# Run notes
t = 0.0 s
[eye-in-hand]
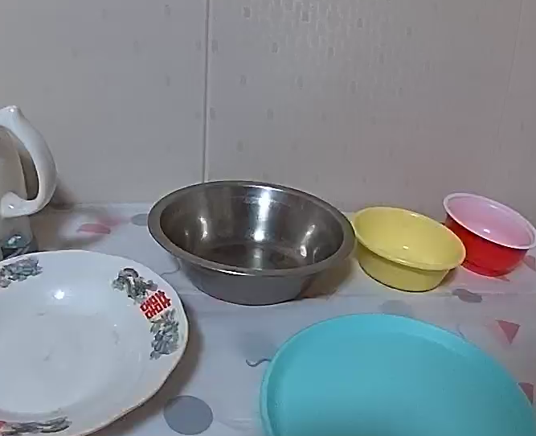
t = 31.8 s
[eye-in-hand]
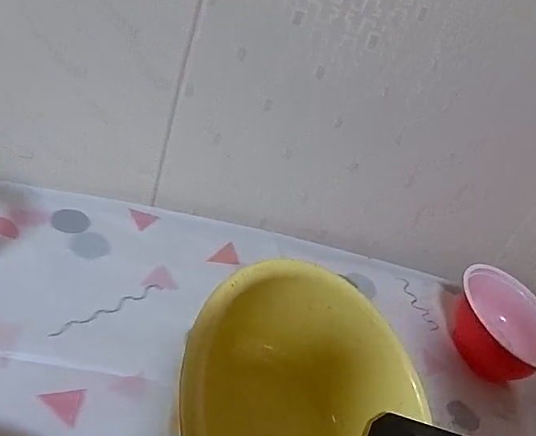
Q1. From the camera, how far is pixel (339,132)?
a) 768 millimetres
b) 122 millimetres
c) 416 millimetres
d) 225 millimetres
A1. c

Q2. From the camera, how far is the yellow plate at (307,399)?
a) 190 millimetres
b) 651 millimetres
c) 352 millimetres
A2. a

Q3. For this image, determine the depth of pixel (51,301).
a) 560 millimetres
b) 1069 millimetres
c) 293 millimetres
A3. c

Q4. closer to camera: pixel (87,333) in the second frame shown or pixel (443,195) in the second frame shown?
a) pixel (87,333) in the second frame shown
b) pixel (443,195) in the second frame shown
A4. a

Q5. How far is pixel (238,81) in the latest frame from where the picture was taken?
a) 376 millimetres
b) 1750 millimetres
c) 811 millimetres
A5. a

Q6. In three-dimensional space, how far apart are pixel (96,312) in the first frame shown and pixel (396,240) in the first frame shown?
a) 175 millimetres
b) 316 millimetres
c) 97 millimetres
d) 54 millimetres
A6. b

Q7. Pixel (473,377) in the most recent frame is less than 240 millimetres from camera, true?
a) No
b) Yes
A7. a

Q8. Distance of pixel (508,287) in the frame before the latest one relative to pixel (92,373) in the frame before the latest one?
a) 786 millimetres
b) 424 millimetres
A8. b

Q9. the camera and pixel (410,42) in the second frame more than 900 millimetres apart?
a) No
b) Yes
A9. a

